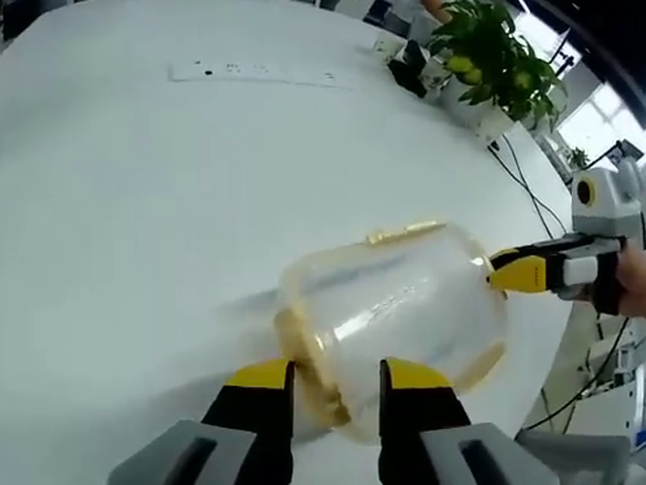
The z-distance from the camera to the white power strip at (252, 73) is 32.7 cm.
The 3D distance between the yellow latch at (314, 370) and the potted plant at (492, 42) comes to 66.0 cm.
In this image, the depth of the white table at (108, 198) is roughly 17.3 cm.
The z-distance from the camera to the yellow latch at (314, 370) is 11.3 cm.
The nearer to the camera, of the potted plant at (492, 42) and the spot at (158, 29), is the spot at (158, 29).
The photo places the spot at (336, 138) at a depth of 32.2 cm.
